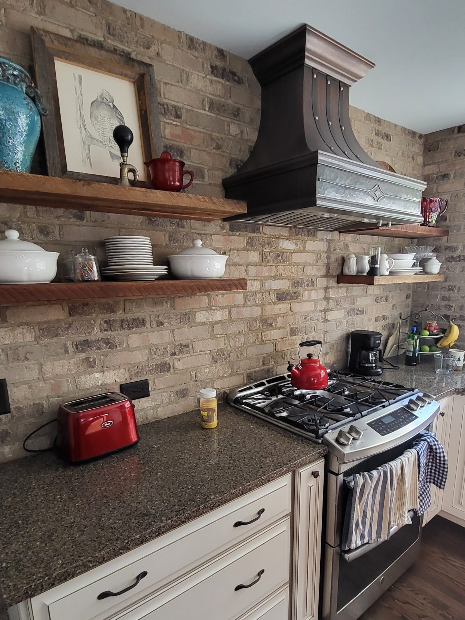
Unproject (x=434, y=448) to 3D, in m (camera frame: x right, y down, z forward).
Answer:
(0.92, 0.64, 1.67)

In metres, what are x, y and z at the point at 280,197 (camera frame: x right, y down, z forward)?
(0.19, -0.42, 1.57)

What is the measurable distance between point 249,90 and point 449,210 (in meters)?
1.72

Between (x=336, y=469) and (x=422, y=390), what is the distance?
90 centimetres

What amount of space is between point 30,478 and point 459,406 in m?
2.12

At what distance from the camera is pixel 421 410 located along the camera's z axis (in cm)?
171

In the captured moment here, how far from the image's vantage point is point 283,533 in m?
1.28

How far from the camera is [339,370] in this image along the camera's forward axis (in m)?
2.42

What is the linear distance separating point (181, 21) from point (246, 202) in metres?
0.69

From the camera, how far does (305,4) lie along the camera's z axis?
1553mm

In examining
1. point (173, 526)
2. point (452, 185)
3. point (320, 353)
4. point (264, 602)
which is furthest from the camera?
point (452, 185)

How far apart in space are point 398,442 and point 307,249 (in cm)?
119

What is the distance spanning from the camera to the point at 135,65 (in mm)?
1577

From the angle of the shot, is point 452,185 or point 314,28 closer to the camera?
point 314,28

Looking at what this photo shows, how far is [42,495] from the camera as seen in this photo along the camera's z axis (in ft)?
3.61

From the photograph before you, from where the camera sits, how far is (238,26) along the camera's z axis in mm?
1678

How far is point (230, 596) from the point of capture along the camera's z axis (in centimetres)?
113

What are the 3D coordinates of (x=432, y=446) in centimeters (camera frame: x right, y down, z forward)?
(91, 63, 167)

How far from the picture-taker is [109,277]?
143 cm

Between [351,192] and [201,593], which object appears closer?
[201,593]

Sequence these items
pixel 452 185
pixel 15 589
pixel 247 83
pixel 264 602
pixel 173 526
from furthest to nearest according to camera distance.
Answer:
pixel 452 185 > pixel 247 83 > pixel 264 602 > pixel 173 526 > pixel 15 589

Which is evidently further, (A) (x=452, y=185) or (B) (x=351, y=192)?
(A) (x=452, y=185)

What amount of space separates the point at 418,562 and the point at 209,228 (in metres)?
2.06
